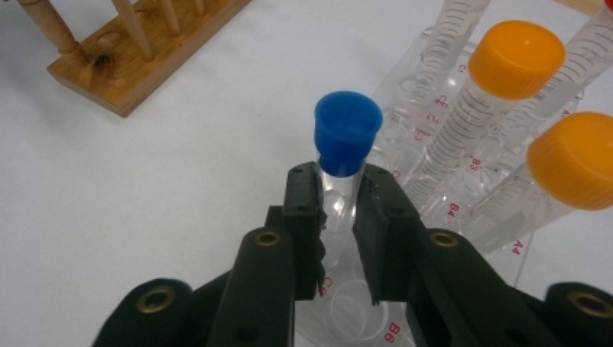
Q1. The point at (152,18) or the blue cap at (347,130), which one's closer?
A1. blue cap at (347,130)

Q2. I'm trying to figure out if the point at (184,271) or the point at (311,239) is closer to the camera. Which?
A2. point at (311,239)

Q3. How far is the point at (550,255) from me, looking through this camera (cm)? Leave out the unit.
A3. 17.8

